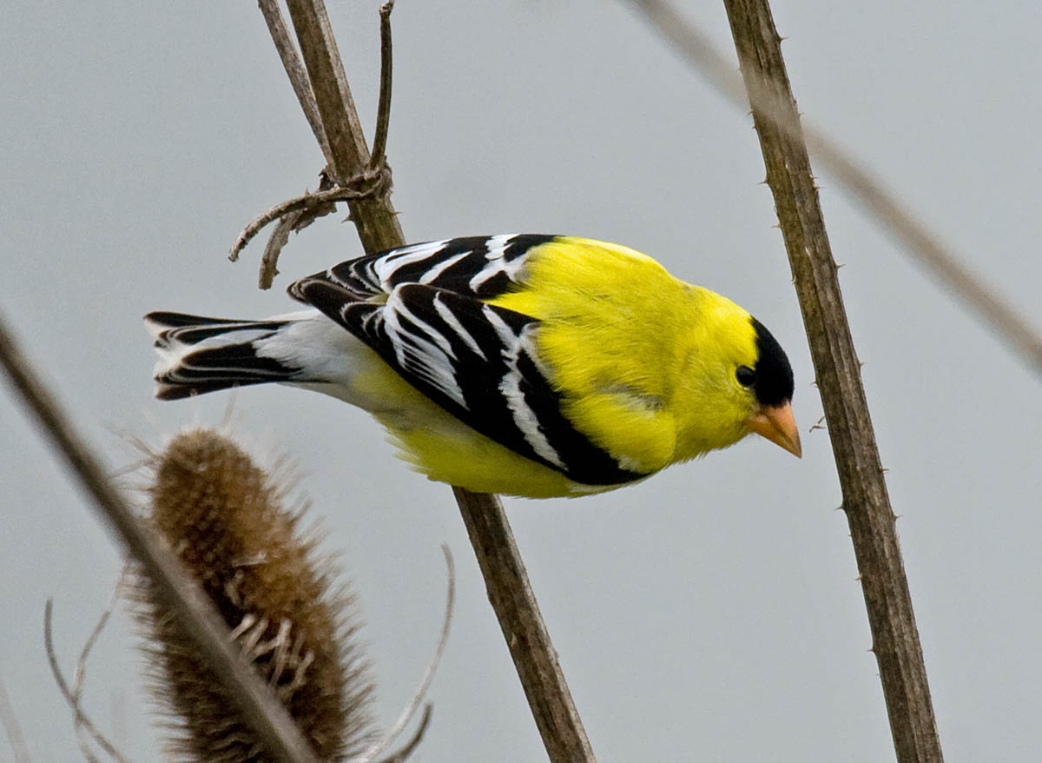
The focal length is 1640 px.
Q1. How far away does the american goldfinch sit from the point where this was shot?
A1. 29.9 centimeters

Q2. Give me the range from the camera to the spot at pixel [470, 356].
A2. 29.6 centimeters

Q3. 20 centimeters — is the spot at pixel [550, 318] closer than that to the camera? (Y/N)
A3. N

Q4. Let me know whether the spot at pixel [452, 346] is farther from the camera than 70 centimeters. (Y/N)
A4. N

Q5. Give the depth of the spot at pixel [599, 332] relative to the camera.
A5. 31.2 centimeters

